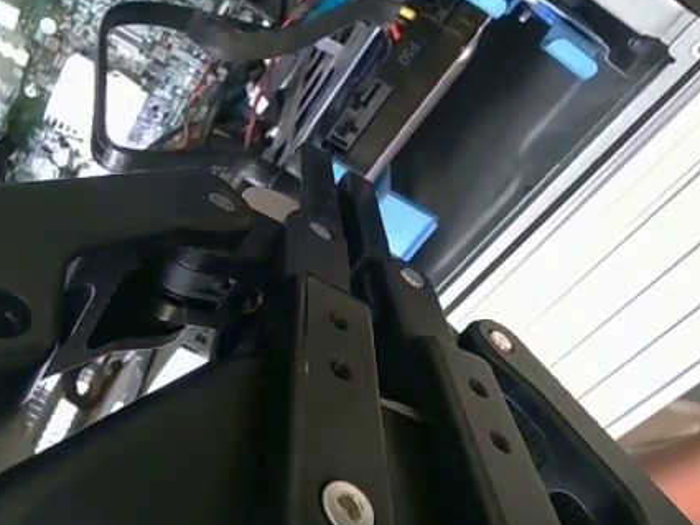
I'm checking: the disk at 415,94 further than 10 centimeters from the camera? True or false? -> True.
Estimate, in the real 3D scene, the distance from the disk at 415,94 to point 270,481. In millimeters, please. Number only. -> 154
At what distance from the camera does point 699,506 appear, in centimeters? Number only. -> 61.6
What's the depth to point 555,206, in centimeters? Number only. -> 20.4
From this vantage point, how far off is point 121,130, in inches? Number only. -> 13.8
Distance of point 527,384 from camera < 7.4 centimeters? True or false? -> False.
